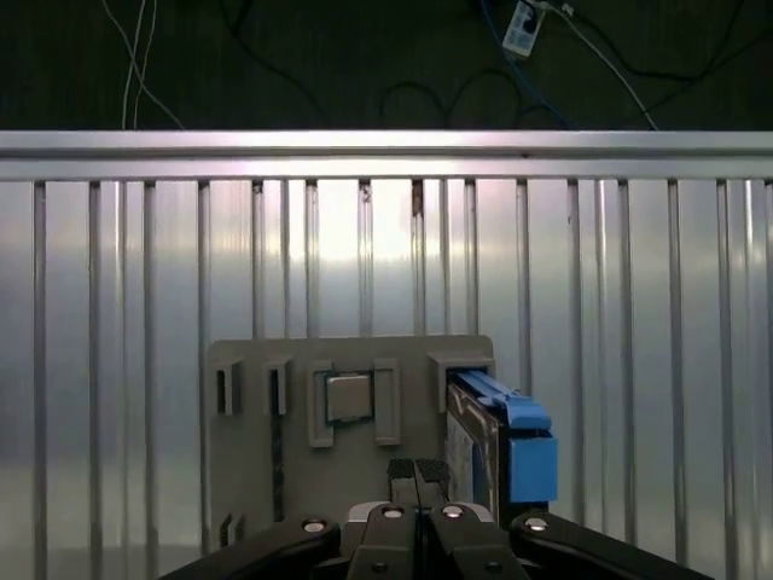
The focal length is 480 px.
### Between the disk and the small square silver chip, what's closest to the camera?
The disk.

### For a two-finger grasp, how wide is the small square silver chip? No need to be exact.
31 mm.

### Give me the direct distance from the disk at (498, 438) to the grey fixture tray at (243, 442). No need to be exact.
210 mm.

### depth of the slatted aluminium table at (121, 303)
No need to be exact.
352 mm.

